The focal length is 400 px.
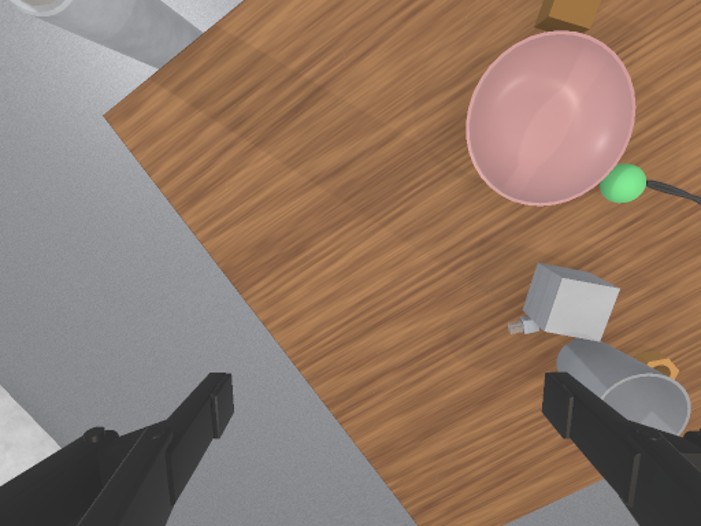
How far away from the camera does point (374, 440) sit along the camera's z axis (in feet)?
1.725

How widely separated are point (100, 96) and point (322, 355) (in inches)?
46.98

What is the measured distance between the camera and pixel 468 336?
0.483 metres

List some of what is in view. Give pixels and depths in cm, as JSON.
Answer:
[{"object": "block", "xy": [570, 302], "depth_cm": 40.6}, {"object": "ball", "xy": [623, 184], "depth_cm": 39.5}, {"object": "plug", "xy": [523, 326], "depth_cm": 46.4}, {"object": "nut", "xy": [659, 359], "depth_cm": 46.1}, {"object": "cup", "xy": [633, 395], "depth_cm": 44.2}, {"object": "bowl", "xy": [551, 118], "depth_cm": 41.3}]

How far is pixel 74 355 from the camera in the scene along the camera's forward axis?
1447mm

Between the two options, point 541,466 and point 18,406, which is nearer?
point 541,466

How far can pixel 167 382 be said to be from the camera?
57.60 inches

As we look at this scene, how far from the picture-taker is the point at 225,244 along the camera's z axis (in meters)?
0.464

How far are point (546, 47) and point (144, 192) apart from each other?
4.075 ft

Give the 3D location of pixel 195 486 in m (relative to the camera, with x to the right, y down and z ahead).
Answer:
(-0.615, 0.885, 1.580)

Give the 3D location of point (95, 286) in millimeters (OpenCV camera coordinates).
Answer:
(-879, 82, 1375)

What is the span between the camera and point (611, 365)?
0.402 metres

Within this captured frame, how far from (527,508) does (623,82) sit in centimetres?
53.3

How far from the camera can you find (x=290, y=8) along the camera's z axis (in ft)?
1.309

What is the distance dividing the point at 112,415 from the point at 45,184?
86.3 cm

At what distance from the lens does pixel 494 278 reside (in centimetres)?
46.3

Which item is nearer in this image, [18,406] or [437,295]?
[437,295]

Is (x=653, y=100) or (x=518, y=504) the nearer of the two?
(x=653, y=100)
